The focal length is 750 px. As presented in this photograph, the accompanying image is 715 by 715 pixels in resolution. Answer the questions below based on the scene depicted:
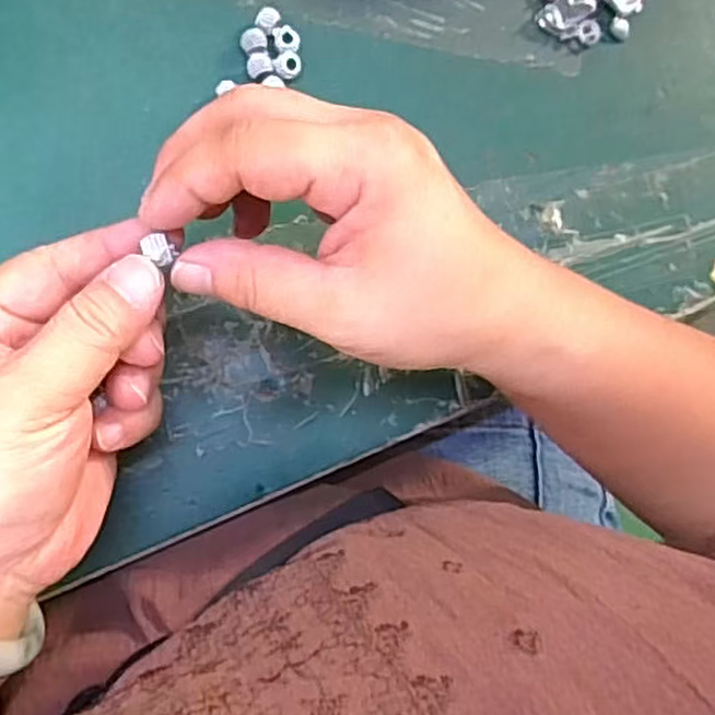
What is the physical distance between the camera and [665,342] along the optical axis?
0.809ft

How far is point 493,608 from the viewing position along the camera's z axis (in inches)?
7.82

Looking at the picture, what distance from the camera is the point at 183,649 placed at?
231 mm

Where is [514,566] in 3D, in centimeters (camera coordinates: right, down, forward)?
(4.4, 5.8, 21.5)

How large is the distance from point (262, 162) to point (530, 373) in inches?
4.11

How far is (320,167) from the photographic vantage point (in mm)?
198

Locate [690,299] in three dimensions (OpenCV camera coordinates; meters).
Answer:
(0.142, -0.025, 0.327)

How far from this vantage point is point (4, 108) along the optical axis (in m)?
0.287

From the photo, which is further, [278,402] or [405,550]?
[278,402]

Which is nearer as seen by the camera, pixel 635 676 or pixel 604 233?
pixel 635 676

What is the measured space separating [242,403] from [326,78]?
0.456ft

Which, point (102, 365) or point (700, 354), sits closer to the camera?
point (102, 365)

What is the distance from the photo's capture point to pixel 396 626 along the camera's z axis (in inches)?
7.89

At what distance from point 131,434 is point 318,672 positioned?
0.096 metres

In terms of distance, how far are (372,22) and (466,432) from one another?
230 mm

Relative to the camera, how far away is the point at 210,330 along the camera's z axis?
0.292 m

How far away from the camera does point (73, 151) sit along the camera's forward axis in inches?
11.33

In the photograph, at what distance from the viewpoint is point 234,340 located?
0.963 ft

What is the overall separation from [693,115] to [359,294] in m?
0.212

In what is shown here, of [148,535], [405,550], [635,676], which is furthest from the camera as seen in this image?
[148,535]

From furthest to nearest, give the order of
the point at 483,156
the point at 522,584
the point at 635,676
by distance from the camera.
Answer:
the point at 483,156 > the point at 522,584 > the point at 635,676

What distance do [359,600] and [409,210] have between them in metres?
0.109

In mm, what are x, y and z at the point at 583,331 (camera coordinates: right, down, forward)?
(68, -8, 231)
